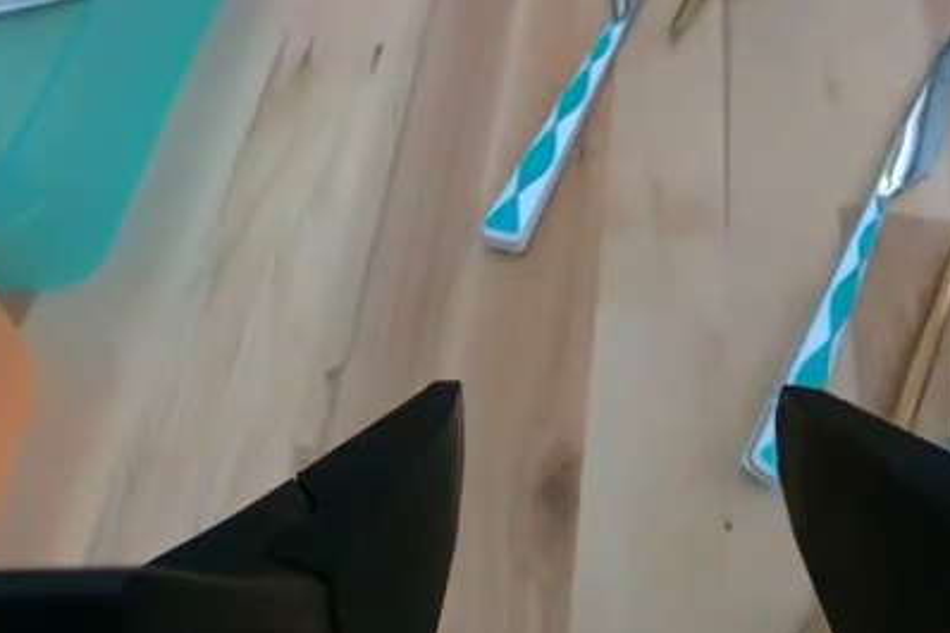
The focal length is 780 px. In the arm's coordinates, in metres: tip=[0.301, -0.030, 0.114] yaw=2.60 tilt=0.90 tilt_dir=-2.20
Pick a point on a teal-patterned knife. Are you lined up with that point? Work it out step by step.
Teal-patterned knife: at (920, 139)
Where the gripper would land if it went straight down: (540, 577)
Gap right in the picture ≈ 0.147 m
Gap up in the picture ≈ 0.164 m
Picture right, in the arm's axes = (cos(yaw), sin(yaw)) = (cos(2.60), sin(2.60)) = (-0.857, 0.516)
Picture up, in the arm's axes = (-sin(yaw), cos(yaw)) = (-0.516, -0.857)
Move = gap right × picture right + gap up × picture up = 0.147 × (-0.857, 0.516) + 0.164 × (-0.516, -0.857) = (-0.211, -0.065) m
Goal = tip + move = (0.301, -0.030) + (-0.211, -0.065) = (0.090, -0.095) m
Length of the move = √((-0.211)² + (-0.065)²) = 0.221 m
Lined up (within 0.02 m)? 0.221 ≥ 0.02, so no
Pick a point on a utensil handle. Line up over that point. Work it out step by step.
Utensil handle: at (519, 211)
Where the gripper would land if it went straight down: (540, 577)
Gap right in the picture ≈ -0.009 m
Gap up in the picture ≈ 0.112 m
Picture right, in the arm's axes = (cos(yaw), sin(yaw)) = (cos(2.60), sin(2.60)) = (-0.857, 0.516)
Picture up, in the arm's axes = (-sin(yaw), cos(yaw)) = (-0.516, -0.857)
Move = gap right × picture right + gap up × picture up = -0.009 × (-0.857, 0.516) + 0.112 × (-0.516, -0.857) = (-0.050, -0.101) m
Goal = tip + move = (0.301, -0.030) + (-0.050, -0.101) = (0.251, -0.131) m
Length of the move = √((-0.050)² + (-0.101)²) = 0.113 m
Lined up to begin with (within 0.02 m)? 0.113 ≥ 0.02, so no
